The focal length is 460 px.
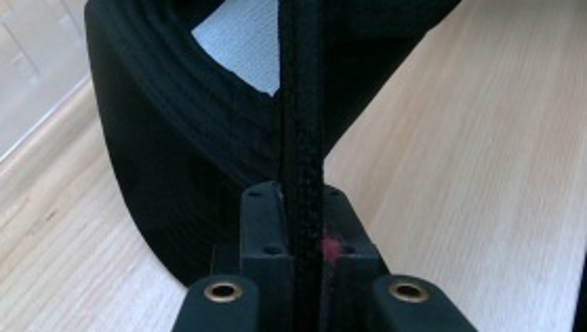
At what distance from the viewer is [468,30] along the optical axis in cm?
32.1

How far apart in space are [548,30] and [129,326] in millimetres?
313

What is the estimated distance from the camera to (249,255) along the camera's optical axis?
76 millimetres

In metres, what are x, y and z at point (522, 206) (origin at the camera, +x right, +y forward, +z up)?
(0.113, 0.237, -0.021)

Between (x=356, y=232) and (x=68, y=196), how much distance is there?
0.208 metres

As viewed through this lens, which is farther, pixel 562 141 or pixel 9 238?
pixel 562 141

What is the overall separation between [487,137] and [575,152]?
0.044 m

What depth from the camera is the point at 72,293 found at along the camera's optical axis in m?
0.208

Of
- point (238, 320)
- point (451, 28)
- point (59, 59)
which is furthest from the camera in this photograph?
point (451, 28)

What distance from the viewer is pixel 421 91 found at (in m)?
0.287

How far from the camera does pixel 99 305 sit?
204 millimetres

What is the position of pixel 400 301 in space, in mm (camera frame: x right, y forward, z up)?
(16, 71, -21)

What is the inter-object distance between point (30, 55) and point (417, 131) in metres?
0.227

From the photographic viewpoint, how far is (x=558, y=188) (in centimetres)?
24.3

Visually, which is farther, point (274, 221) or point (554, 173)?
point (554, 173)

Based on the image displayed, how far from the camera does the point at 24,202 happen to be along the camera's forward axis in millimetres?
240

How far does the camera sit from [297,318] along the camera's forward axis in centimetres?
8.1

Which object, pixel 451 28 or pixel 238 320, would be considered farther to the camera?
pixel 451 28

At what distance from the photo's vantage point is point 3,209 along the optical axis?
237 mm

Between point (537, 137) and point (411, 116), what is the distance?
0.067 m

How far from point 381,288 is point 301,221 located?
0.058 ft

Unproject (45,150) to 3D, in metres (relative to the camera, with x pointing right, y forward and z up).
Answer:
(-0.151, 0.263, 0.010)

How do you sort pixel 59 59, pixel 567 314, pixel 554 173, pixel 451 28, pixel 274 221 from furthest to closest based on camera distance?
pixel 451 28 → pixel 59 59 → pixel 554 173 → pixel 567 314 → pixel 274 221
